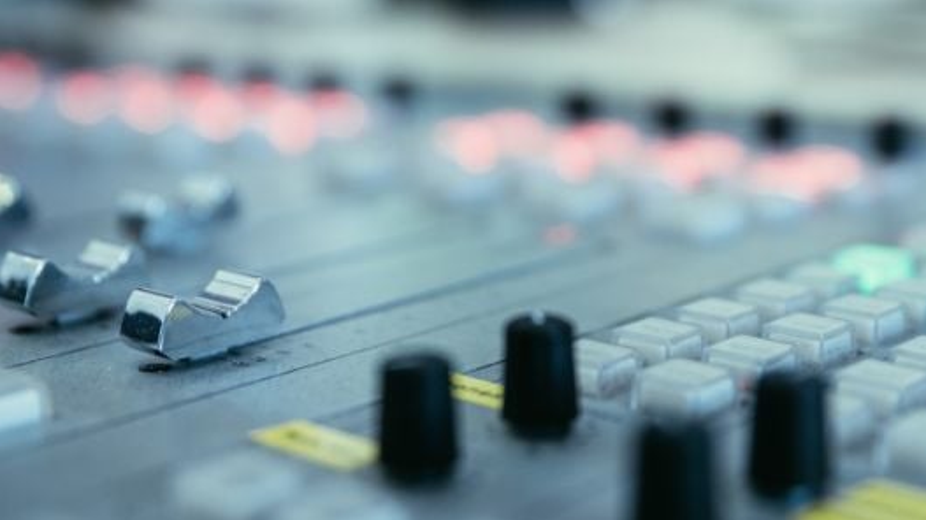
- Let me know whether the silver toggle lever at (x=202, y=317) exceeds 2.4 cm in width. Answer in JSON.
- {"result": false}
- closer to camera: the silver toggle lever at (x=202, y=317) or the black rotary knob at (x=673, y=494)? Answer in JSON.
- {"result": "black rotary knob"}
